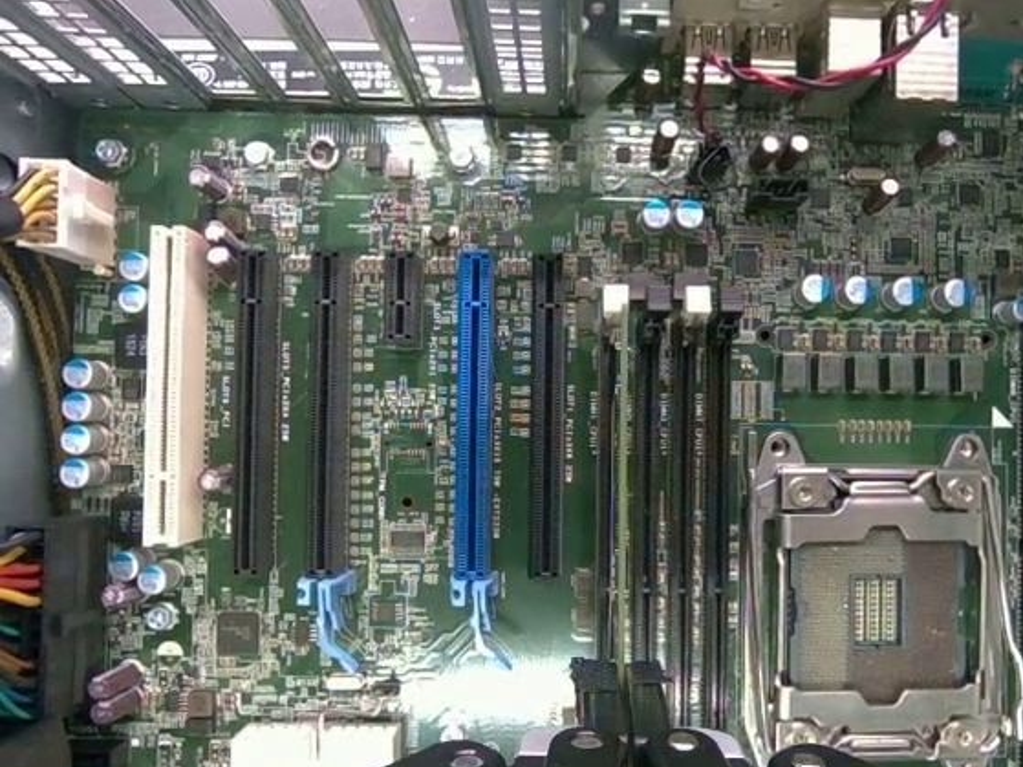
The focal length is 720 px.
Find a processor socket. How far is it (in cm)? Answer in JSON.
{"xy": [875, 590], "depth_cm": 20.7}
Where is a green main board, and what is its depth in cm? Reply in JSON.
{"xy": [562, 191], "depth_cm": 20.9}
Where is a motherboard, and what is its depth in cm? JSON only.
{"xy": [518, 398], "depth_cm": 20.7}
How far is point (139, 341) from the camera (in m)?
0.202
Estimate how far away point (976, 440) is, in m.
0.211
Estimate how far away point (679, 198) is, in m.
0.210
